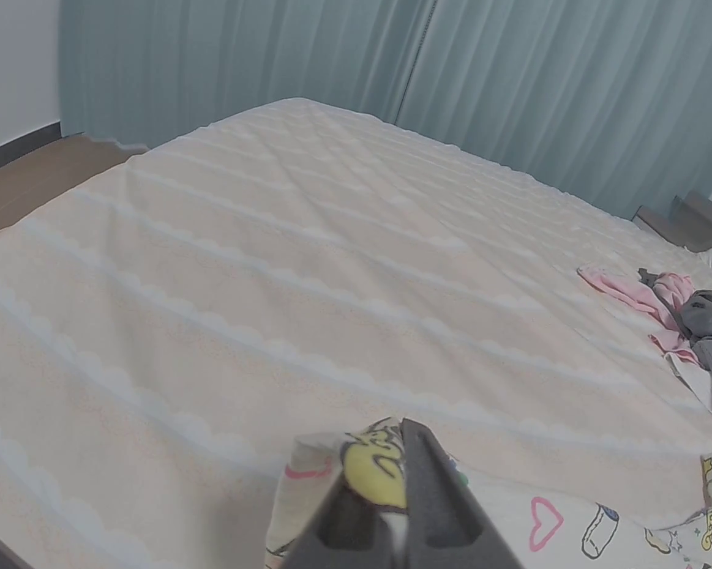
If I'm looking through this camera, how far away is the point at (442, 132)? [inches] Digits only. 42.5
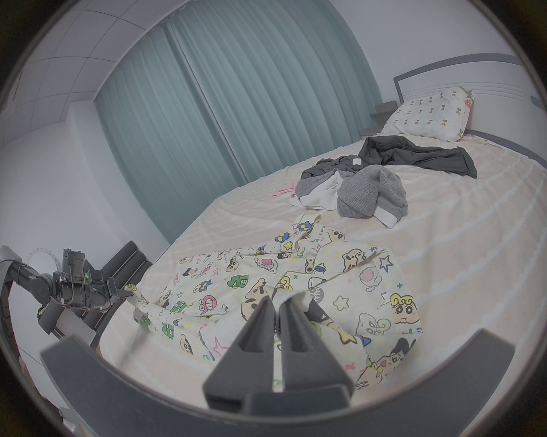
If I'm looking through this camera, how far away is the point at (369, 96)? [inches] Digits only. 42.8
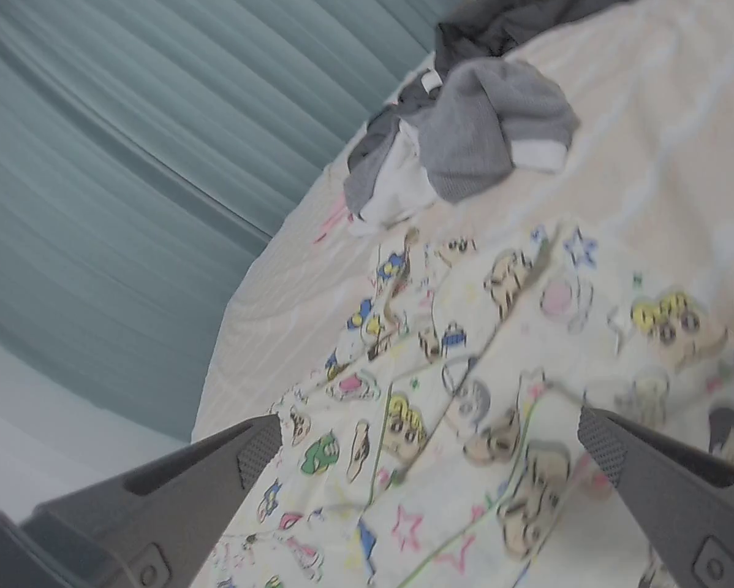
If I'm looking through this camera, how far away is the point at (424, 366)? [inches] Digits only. 9.1
